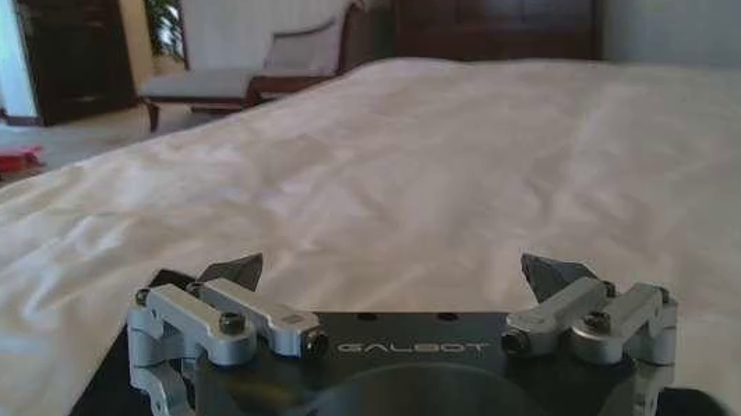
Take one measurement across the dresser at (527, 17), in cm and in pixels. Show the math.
Real span ~ 112.6 cm
Edge pixels: (394, 19), (600, 17)
Span in the image = sqrt((600 - 394)**2 + (19 - 17)**2) = 206 px
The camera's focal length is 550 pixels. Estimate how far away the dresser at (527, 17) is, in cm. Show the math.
Depth = focal length * real span / span in the image = 550 * 112.6 / 206 = 300.6 cm
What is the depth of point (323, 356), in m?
0.122
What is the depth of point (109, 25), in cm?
485.1
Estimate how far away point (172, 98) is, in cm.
370.2
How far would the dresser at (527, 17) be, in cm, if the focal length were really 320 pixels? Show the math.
Depth = focal length * real span / span in the image = 320 * 112.6 / 206 = 174.9 cm
